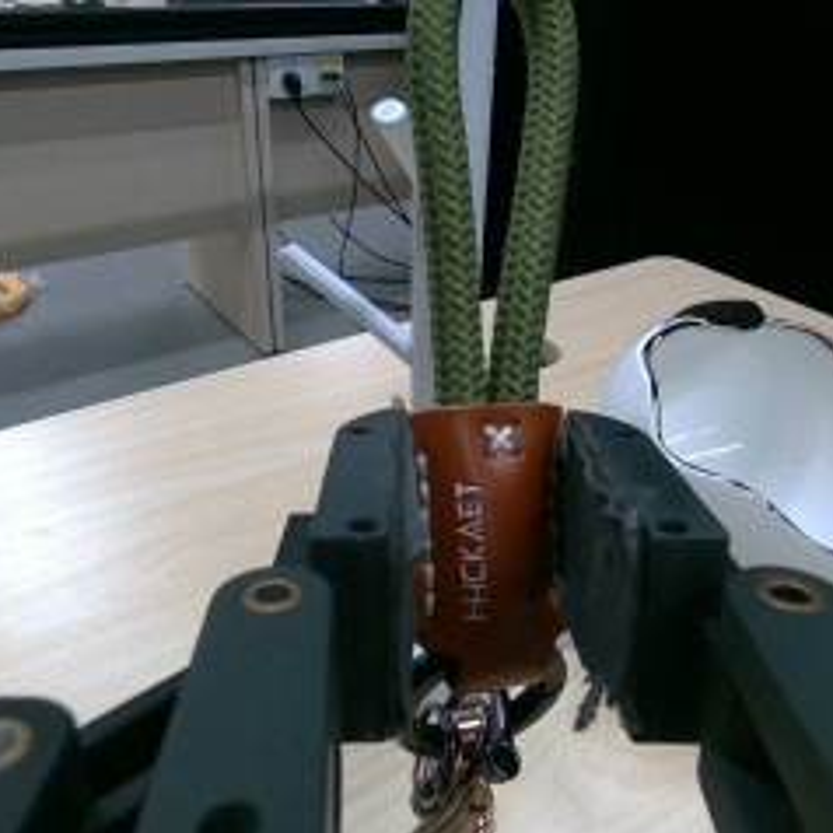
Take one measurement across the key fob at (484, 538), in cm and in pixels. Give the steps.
Physical size ~ 3.6 cm
Edges: (484, 407), (484, 687)
Size in pixels = 687 - 407 = 280 px
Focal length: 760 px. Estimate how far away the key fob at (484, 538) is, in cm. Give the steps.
Distance = focal length * physical size / size in pixels = 760 * 3.6 / 280 = 9.8 cm
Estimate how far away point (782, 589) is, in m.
0.071
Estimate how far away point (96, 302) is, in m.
2.131
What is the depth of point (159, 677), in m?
0.299
